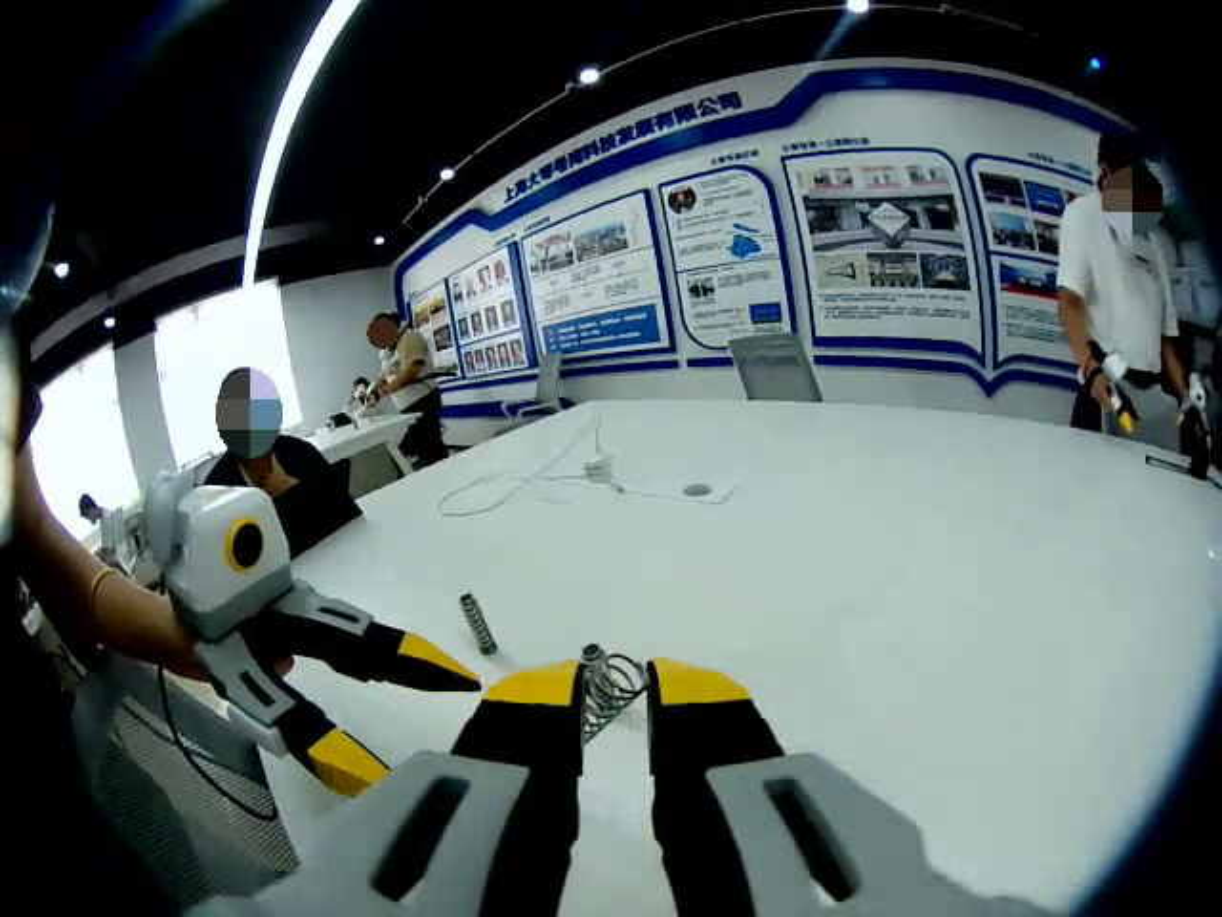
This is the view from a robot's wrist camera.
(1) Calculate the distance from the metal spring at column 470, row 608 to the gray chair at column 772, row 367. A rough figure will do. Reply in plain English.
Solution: Estimated: 1480 millimeters.
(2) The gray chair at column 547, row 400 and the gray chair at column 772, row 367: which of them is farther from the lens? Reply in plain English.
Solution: The gray chair at column 547, row 400, I'd say.
